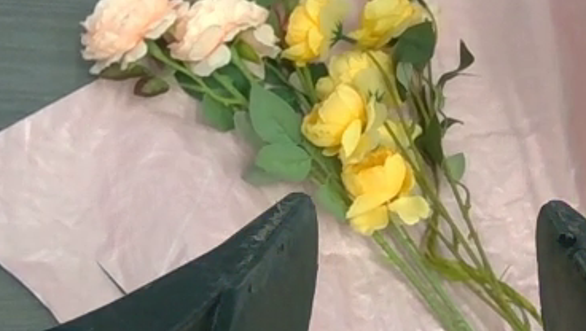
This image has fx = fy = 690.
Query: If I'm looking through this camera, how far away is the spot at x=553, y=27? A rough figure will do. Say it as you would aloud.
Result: Sixty centimetres
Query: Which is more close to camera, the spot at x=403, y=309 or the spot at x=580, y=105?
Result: The spot at x=403, y=309
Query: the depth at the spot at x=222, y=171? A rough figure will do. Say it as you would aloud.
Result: Fifty centimetres
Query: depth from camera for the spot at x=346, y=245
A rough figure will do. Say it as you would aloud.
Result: Fifty centimetres
